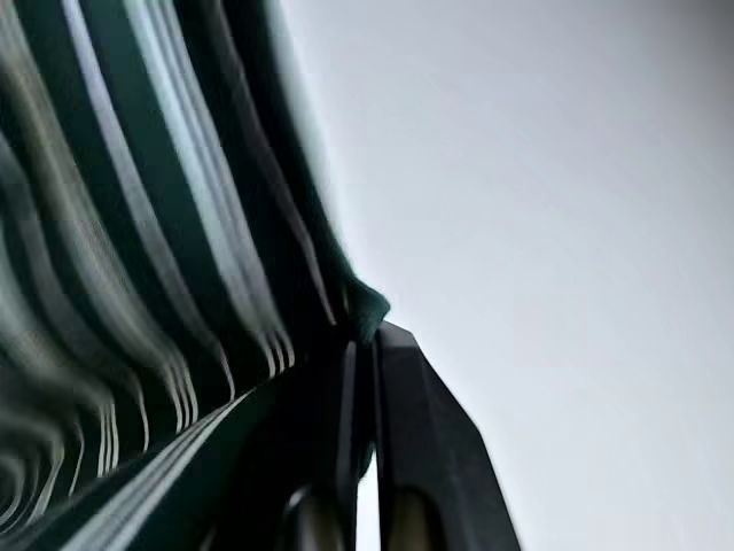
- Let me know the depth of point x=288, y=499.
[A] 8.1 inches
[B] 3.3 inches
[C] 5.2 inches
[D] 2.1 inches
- D
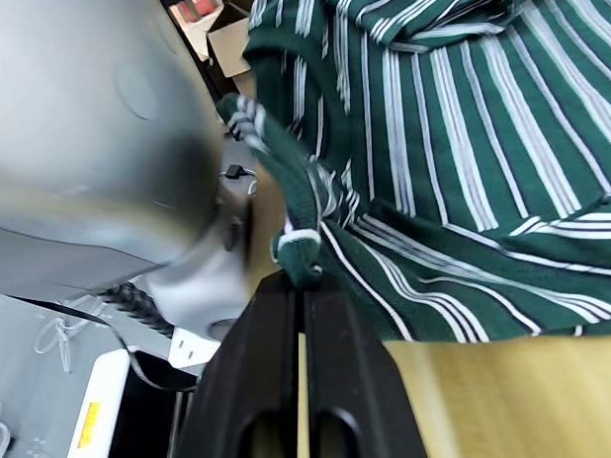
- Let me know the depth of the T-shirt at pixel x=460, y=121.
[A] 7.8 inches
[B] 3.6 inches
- A
